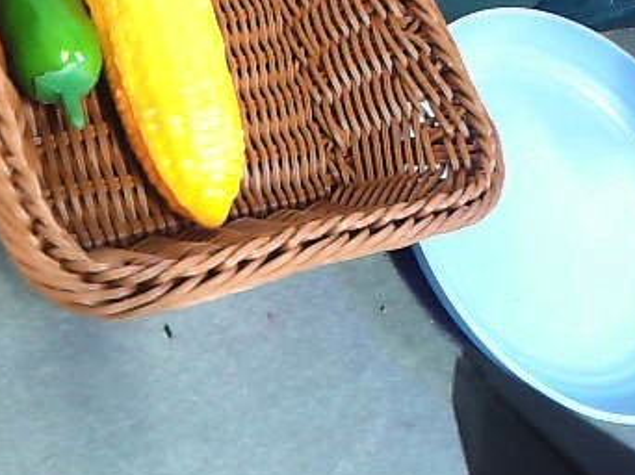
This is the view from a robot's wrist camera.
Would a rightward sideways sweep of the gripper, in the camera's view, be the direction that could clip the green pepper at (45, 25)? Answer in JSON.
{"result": "no"}
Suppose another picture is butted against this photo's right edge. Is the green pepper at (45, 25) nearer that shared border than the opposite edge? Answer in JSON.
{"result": "no"}
